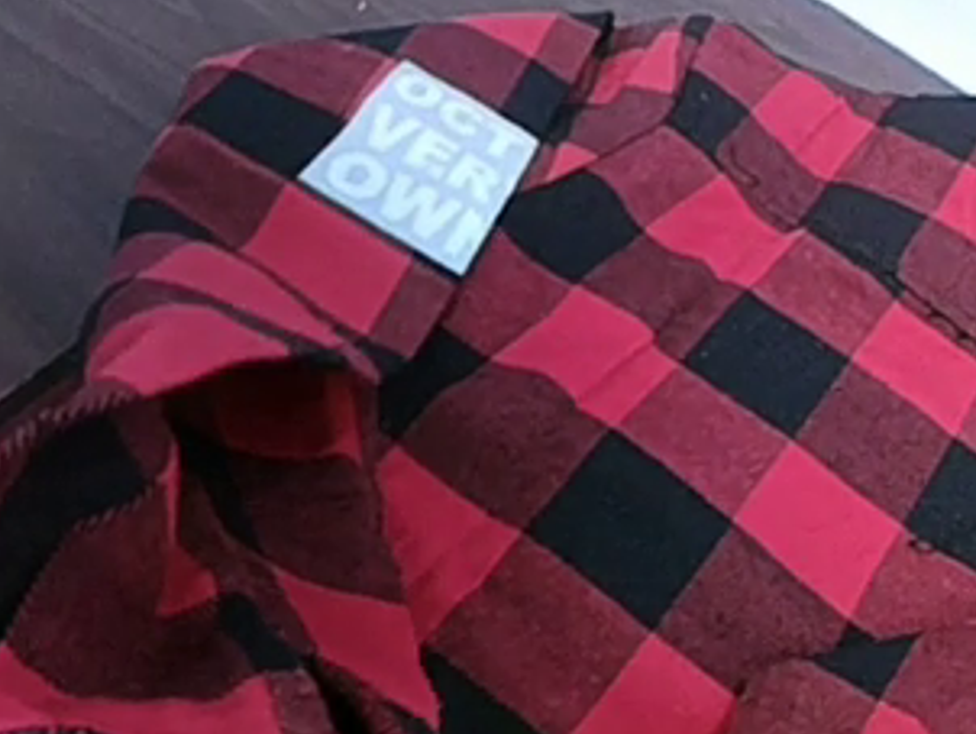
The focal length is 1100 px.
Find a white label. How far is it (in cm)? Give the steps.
Position in the image: (431, 160)
Edge pixels: (349, 119), (502, 209)
Size in the image = sqrt((502 - 349)^2 + (209 - 119)^2) = 178 px
Actual size ≈ 5.2 cm
Distance from the camera = focal length * actual size / size in the image = 1100 * 5.2 / 178 = 32.1 cm
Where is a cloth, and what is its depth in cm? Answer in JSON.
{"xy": [783, 635], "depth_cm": 24.9}
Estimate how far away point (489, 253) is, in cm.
31.1
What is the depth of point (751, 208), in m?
0.343
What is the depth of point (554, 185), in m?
0.325
